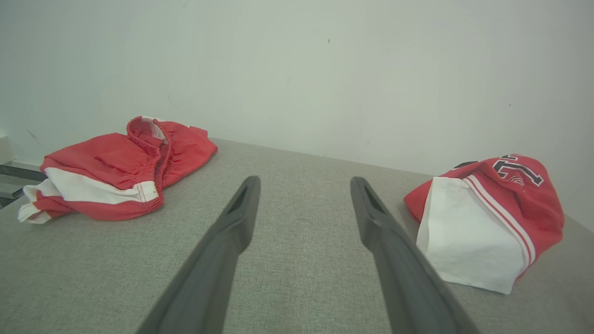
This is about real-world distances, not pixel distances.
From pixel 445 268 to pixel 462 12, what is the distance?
2.045 feet

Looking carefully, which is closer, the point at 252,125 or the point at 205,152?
the point at 205,152

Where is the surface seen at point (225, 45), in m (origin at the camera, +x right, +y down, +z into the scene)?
(-0.182, -0.291, 0.574)

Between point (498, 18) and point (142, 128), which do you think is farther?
point (498, 18)

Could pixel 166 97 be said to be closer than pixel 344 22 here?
No

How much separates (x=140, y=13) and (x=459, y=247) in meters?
0.781

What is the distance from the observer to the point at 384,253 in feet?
0.237

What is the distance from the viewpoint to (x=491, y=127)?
675 millimetres

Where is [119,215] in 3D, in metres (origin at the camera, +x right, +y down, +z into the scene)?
(-0.196, 0.062, 0.246)

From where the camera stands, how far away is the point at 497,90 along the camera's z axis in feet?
2.062

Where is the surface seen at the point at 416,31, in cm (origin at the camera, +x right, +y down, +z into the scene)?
(30.2, -32.3, 56.5)

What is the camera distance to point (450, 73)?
609 mm

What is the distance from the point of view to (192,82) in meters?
0.612

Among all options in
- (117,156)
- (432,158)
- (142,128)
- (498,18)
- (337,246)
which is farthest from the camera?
(432,158)

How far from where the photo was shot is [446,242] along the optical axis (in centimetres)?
24.4

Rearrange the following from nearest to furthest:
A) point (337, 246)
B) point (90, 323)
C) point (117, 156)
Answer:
1. point (90, 323)
2. point (337, 246)
3. point (117, 156)

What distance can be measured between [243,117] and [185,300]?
2.073 feet

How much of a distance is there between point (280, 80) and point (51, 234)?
52.9cm

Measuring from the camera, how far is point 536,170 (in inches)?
10.70

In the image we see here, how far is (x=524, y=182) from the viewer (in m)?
0.269

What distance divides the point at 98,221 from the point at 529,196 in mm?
495

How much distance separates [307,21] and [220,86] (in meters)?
0.279

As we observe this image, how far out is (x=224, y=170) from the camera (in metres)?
0.371
